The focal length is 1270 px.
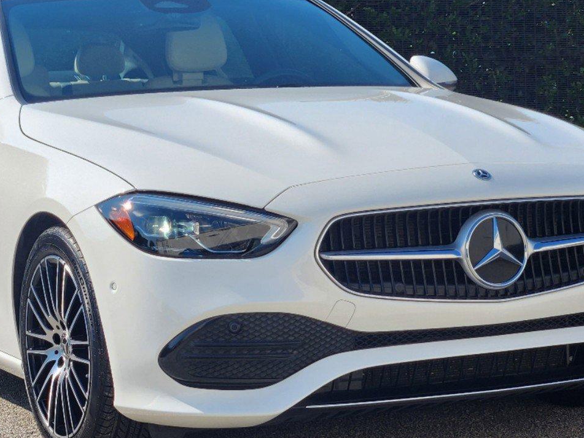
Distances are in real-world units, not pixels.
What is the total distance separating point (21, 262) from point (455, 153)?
1492mm

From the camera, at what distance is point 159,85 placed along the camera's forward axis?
481 cm

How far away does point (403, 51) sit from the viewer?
376 inches

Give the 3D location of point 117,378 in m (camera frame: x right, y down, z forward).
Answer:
(-0.51, 0.47, 3.74)

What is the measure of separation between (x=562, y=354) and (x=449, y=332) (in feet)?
1.50

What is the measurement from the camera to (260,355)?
143 inches

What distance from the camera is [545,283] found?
3868 millimetres

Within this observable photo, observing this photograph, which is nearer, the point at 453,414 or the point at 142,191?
the point at 142,191

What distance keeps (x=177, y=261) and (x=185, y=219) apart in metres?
0.13

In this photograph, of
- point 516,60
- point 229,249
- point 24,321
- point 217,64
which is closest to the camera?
point 229,249

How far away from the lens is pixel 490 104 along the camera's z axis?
4.93 meters

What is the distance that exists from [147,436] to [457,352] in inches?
39.6

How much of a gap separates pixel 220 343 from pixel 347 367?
37 centimetres

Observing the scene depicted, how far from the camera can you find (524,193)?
12.6 ft

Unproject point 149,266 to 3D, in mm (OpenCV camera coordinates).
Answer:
(-405, 136, 3602)

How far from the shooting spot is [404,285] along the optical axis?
12.1ft

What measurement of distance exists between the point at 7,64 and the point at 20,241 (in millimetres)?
841

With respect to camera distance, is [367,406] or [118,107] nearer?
[367,406]

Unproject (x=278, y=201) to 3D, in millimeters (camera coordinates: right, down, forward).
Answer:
(-39, -51, 3626)

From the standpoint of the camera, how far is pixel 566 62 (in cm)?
1004

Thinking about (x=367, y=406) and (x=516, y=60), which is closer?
(x=367, y=406)

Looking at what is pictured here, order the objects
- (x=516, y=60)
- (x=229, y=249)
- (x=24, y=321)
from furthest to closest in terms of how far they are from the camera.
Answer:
(x=516, y=60) > (x=24, y=321) > (x=229, y=249)

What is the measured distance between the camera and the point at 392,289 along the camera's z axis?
367 cm
